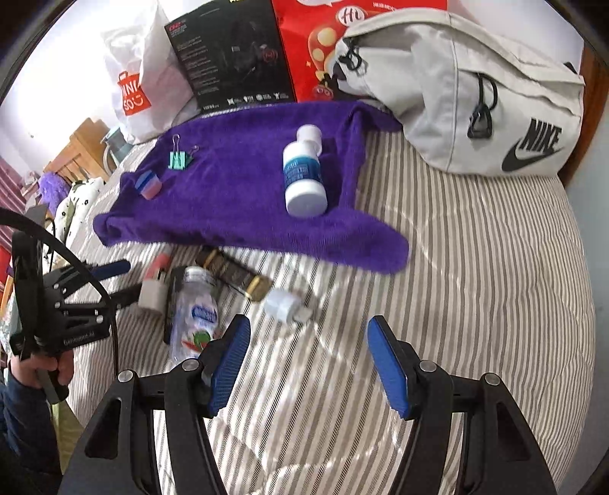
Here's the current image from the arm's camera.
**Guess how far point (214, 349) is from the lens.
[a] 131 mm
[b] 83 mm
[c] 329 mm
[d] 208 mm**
b

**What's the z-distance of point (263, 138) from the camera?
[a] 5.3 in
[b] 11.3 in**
b

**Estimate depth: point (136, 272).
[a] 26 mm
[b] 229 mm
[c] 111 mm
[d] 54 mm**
b

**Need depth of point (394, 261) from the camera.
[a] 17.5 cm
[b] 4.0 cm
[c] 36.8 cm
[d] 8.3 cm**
a

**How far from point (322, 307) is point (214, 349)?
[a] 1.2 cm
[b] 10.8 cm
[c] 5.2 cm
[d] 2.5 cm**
b

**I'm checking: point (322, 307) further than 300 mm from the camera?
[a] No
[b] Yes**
a

